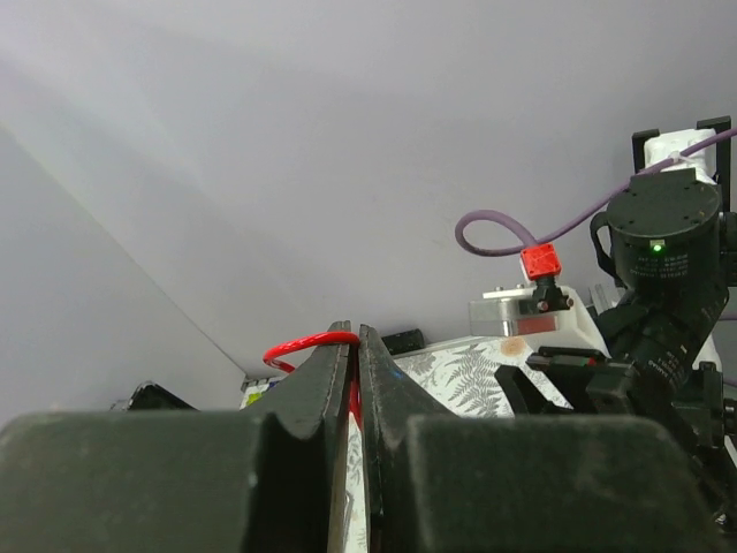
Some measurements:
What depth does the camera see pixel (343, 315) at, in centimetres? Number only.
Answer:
87.3
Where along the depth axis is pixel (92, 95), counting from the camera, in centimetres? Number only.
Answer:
62.9
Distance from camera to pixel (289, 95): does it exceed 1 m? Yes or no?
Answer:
no
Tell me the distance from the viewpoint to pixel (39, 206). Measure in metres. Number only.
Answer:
0.709
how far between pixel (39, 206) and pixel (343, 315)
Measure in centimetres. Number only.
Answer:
53.8
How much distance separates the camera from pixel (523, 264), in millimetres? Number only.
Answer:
260
